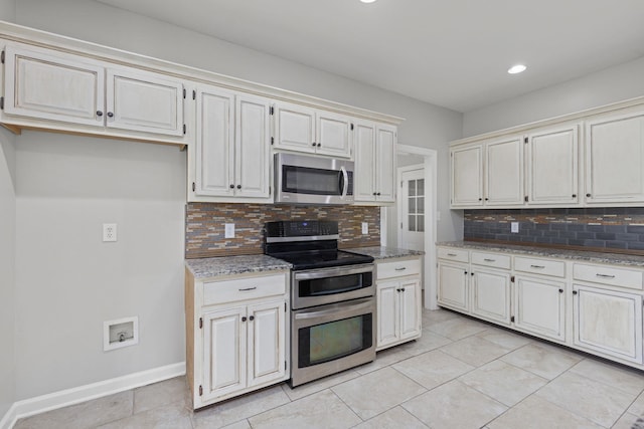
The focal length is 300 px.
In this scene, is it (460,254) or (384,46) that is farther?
(460,254)

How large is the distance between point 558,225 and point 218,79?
12.4 ft

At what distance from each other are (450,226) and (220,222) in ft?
10.3

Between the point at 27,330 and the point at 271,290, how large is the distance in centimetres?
156

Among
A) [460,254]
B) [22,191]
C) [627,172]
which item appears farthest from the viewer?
[460,254]

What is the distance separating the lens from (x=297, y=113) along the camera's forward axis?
258 centimetres

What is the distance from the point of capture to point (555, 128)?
3.13 meters

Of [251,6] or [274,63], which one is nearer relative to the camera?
[251,6]

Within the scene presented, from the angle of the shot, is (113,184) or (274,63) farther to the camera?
(274,63)

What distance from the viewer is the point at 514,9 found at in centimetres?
221

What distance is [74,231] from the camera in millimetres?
2080

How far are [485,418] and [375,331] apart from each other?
0.95 metres

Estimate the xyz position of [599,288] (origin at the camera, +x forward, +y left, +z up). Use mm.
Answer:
(2635, -2408, -647)

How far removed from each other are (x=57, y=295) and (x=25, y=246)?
375 mm

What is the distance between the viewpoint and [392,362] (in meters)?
2.67

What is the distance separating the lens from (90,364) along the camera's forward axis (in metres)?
2.14

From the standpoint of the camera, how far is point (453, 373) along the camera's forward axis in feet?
8.13

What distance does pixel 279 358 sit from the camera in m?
2.19

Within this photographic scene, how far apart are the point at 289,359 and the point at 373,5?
2633mm

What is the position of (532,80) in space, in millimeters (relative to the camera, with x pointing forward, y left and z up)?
(3352, -2330, 1479)

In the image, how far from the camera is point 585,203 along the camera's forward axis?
294 cm

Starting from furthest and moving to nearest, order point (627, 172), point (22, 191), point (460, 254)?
point (460, 254) > point (627, 172) > point (22, 191)

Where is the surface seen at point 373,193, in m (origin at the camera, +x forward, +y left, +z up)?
(3.01, -0.51, 0.21)
